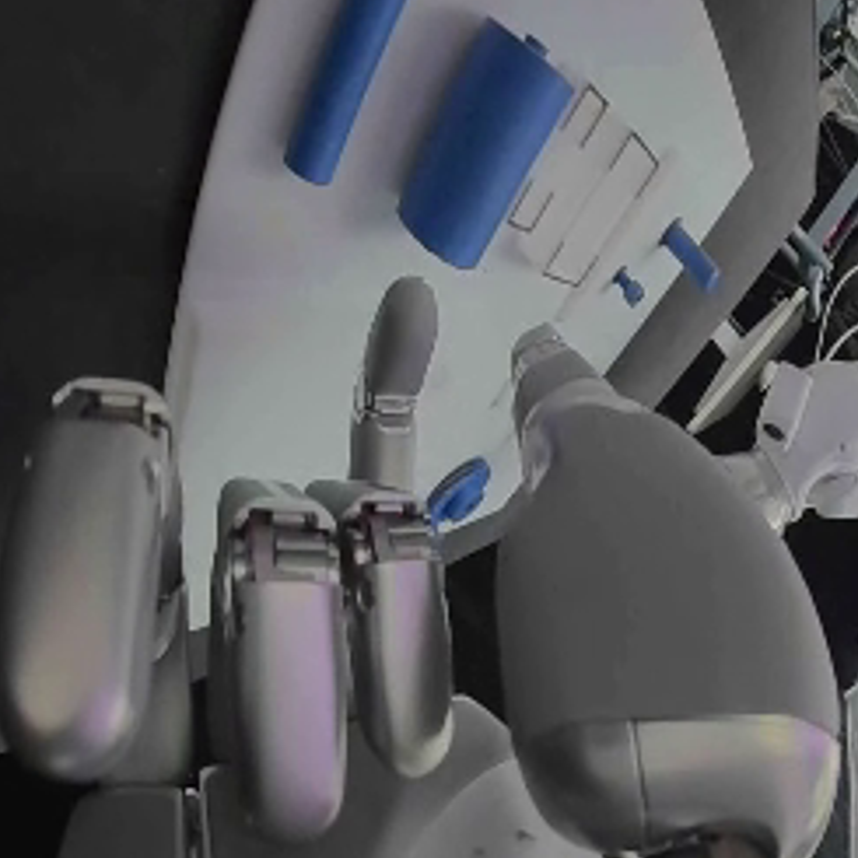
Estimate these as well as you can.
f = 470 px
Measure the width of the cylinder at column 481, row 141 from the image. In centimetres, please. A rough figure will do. approximately 3cm
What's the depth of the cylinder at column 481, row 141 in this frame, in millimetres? approximately 126mm
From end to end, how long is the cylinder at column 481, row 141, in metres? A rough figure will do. approximately 0.06m
